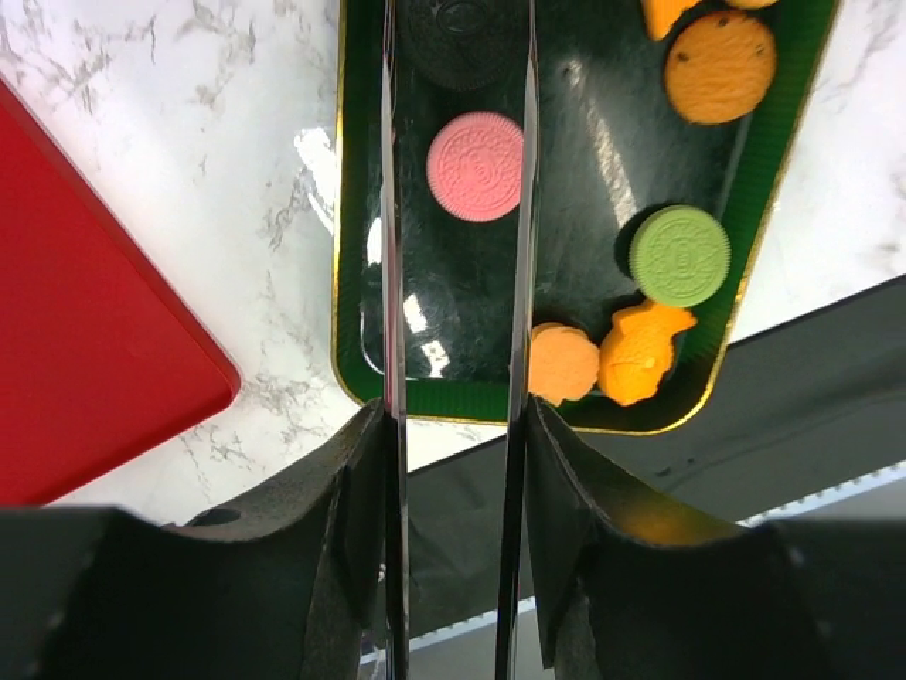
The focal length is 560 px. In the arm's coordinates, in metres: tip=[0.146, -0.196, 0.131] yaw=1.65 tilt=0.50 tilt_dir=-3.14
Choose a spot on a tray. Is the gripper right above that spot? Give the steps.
Tray: at (340, 285)
Where the gripper would land: (447, 286)
Offset right in the image ≈ -0.047 m
Offset up in the image ≈ 0.007 m
Image right, in the arm's axes = (cos(yaw), sin(yaw)) = (cos(1.65), sin(1.65)) = (-0.079, 0.997)
Image up, in the arm's axes = (-sin(yaw), cos(yaw)) = (-0.997, -0.079)
Move = offset right × image right + offset up × image up = -0.047 × (-0.079, 0.997) + 0.007 × (-0.997, -0.079) = (-0.003, -0.047) m
Goal = tip + move = (0.146, -0.196) + (-0.003, -0.047) = (0.143, -0.243) m
Distance to move = √((-0.003)² + (-0.047)²) = 0.047 m
Lined up (within 0.02 m)? 0.047 ≥ 0.02, so no
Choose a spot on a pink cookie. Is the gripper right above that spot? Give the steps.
Pink cookie: at (479, 166)
Where the gripper would land: (447, 286)
Offset right in the image ≈ 0.014 m
Offset up in the image ≈ 0.055 m
Image right, in the arm's axes = (cos(yaw), sin(yaw)) = (cos(1.65), sin(1.65)) = (-0.079, 0.997)
Image up, in the arm's axes = (-sin(yaw), cos(yaw)) = (-0.997, -0.079)
Move = offset right × image right + offset up × image up = 0.014 × (-0.079, 0.997) + 0.055 × (-0.997, -0.079) = (-0.056, 0.010) m
Goal = tip + move = (0.146, -0.196) + (-0.056, 0.010) = (0.090, -0.186) m
Distance to move = √((-0.056)² + 0.010²) = 0.057 m
Lined up (within 0.02 m)? 0.057 ≥ 0.02, so no
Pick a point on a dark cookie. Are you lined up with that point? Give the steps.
Dark cookie: at (462, 34)
Where the gripper would land: (447, 286)
Offset right in the image ≈ 0.007 m
Offset up in the image ≈ 0.105 m
Image right, in the arm's axes = (cos(yaw), sin(yaw)) = (cos(1.65), sin(1.65)) = (-0.079, 0.997)
Image up, in the arm's axes = (-sin(yaw), cos(yaw)) = (-0.997, -0.079)
Move = offset right × image right + offset up × image up = 0.007 × (-0.079, 0.997) + 0.105 × (-0.997, -0.079) = (-0.105, -0.001) m
Goal = tip + move = (0.146, -0.196) + (-0.105, -0.001) = (0.041, -0.197) m
Distance to move = √((-0.105)² + (-0.001)²) = 0.105 m
Lined up (within 0.02 m)? 0.105 ≥ 0.02, so no
